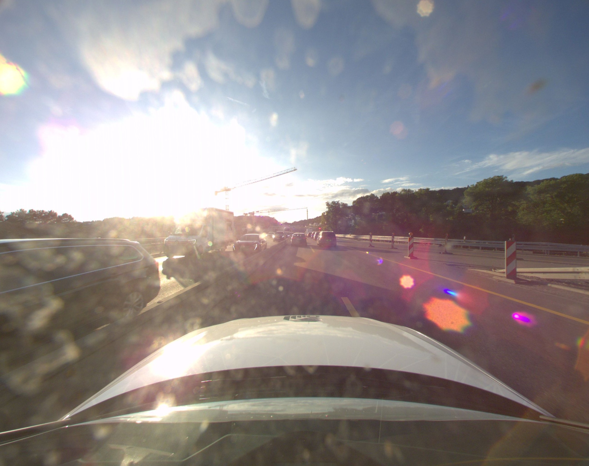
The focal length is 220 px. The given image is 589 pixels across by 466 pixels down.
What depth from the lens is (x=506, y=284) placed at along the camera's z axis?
590cm

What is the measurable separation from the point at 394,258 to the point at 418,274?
4812 mm

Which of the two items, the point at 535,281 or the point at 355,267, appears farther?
the point at 355,267

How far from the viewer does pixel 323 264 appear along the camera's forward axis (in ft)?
33.3

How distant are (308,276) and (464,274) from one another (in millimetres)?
5270

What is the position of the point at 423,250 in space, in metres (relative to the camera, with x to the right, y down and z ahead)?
(10.02, 1.52, 17.62)

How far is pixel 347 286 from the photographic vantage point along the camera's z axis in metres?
5.98

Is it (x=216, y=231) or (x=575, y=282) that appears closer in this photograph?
(x=575, y=282)

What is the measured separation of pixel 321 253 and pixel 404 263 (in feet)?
20.7

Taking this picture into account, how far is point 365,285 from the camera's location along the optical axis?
6.16m

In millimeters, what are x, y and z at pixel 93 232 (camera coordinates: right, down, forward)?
(-20071, 101, 21576)

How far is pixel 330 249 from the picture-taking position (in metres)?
18.7

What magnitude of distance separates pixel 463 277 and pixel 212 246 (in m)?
14.0

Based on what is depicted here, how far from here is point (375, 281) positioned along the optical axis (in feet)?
21.9

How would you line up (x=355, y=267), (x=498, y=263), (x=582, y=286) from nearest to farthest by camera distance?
(x=582, y=286) < (x=355, y=267) < (x=498, y=263)

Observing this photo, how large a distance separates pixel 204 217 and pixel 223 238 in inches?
107

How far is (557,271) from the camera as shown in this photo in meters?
6.24

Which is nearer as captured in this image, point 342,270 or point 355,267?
point 342,270

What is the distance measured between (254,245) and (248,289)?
9633 millimetres

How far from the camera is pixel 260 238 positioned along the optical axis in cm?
1687

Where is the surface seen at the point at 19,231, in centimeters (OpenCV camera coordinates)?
(-1955, -4, 1542)

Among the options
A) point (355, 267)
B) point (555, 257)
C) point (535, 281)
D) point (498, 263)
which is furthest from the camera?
point (555, 257)

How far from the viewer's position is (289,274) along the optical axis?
7.91 metres
